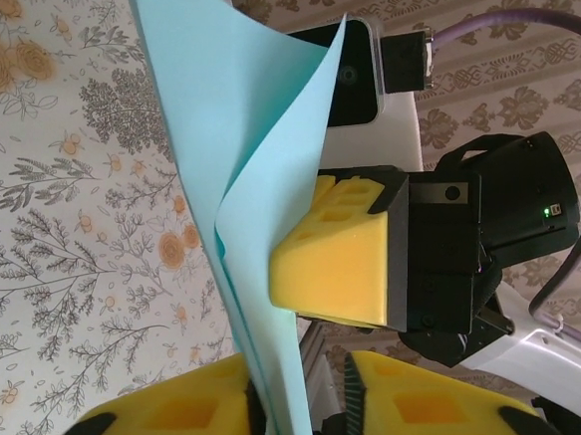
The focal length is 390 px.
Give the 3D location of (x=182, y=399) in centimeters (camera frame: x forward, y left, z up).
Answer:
(7.0, 2.0, -3.3)

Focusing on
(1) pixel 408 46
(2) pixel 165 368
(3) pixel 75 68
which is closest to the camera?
(1) pixel 408 46

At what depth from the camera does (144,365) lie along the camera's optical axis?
346mm

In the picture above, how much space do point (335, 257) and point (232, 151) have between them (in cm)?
4.0

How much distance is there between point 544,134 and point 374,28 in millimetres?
124

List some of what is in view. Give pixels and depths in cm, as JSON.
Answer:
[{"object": "paper", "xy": [245, 155], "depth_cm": 8.8}]

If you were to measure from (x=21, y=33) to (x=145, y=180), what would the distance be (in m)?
0.150

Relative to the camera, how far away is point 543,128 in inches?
23.45

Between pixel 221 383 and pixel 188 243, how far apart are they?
38.2cm

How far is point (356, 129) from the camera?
0.179 meters

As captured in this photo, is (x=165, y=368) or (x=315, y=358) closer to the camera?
(x=165, y=368)

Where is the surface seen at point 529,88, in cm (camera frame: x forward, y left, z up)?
(59.4, -37.2, 20.2)

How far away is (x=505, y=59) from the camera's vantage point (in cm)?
59.8

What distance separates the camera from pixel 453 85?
62.9 centimetres

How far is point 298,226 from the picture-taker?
0.373 ft

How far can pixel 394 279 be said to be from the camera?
4.66 inches

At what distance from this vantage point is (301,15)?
68.9 cm

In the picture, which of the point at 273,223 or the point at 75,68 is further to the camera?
the point at 75,68
